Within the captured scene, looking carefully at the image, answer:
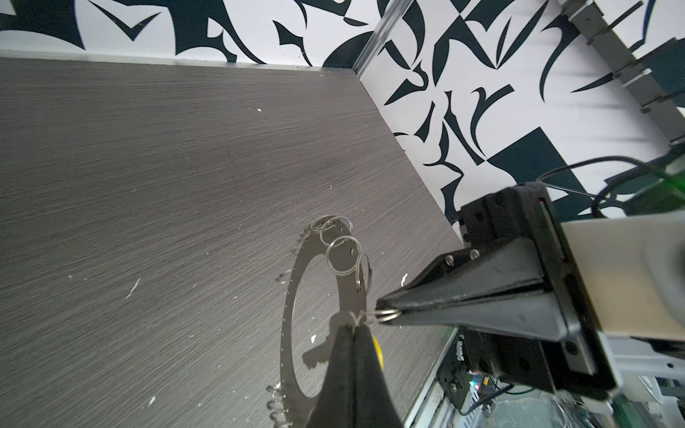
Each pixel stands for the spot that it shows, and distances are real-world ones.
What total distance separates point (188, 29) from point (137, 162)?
26.3 centimetres

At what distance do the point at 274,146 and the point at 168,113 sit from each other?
175mm

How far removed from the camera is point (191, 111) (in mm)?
418

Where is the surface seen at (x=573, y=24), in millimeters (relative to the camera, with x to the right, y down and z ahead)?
(437, -331, 468)

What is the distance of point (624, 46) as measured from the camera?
44.8 centimetres

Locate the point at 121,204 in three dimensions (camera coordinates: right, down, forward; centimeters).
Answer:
(-30.1, 0.1, 31.2)

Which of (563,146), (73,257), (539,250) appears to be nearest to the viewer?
(539,250)

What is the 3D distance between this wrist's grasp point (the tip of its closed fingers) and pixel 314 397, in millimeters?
304

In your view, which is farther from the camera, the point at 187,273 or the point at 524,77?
the point at 524,77

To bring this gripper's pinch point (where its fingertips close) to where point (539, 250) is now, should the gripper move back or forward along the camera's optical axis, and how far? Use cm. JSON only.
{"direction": "forward", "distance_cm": 2.4}

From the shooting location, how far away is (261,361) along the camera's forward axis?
325 mm

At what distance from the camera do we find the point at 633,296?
0.118m

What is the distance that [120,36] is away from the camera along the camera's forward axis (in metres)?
0.391

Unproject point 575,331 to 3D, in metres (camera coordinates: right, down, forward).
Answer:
(0.102, 0.054, 0.109)

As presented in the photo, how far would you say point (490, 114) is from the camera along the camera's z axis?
0.627m

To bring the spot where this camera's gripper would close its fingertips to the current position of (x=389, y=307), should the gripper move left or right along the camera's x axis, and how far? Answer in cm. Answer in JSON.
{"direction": "right", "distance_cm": 1.9}

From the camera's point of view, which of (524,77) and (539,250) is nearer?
(539,250)

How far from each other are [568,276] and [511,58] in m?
0.629

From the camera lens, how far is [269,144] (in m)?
0.481

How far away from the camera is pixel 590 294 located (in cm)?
12.3

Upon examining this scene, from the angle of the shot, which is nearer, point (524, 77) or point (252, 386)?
point (252, 386)

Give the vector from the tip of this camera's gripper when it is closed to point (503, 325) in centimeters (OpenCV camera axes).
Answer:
(6.9, 0.0, 1.3)

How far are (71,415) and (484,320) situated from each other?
0.372 metres

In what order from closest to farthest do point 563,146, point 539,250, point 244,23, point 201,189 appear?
point 539,250 → point 201,189 → point 244,23 → point 563,146

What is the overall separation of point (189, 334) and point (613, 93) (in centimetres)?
82.9

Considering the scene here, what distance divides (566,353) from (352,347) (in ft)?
0.396

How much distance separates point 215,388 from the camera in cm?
28.8
